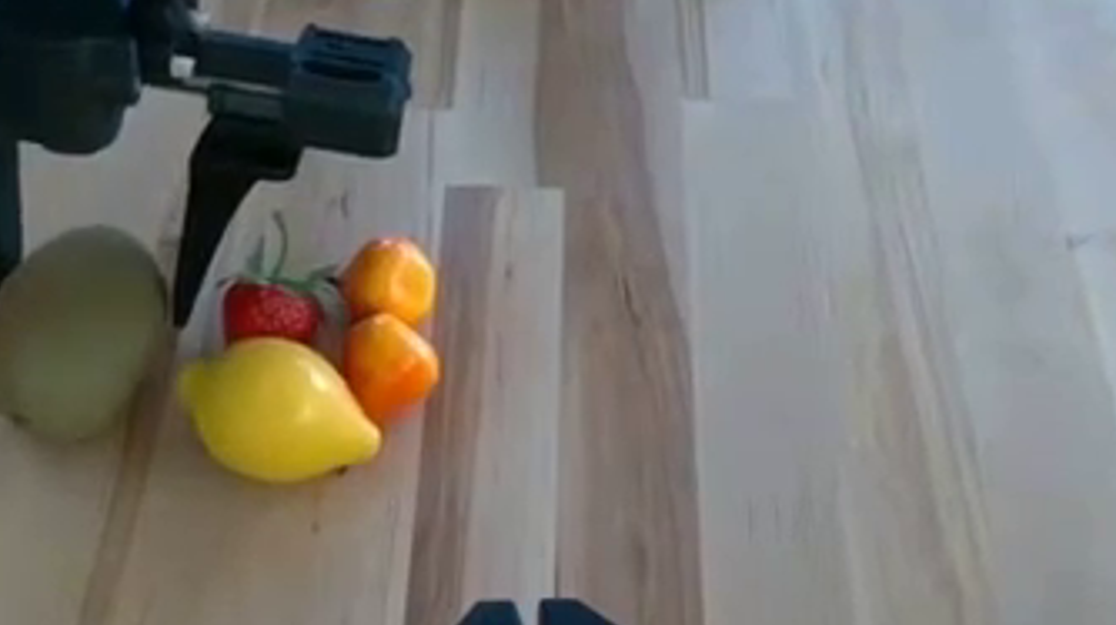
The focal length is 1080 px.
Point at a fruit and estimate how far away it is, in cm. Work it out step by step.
Position in the image: (289, 432)
Edge pixels: (243, 342), (310, 476)
Size in pixels = √((310 - 243)² + (476 - 342)²) = 150 px
Physical size ≈ 4.5 cm
Depth = focal length × physical size / size in pixels = 1080 × 4.5 / 150 = 32.4 cm
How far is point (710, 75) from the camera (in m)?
0.43
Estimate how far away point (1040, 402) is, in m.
0.35
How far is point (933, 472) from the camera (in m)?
0.34
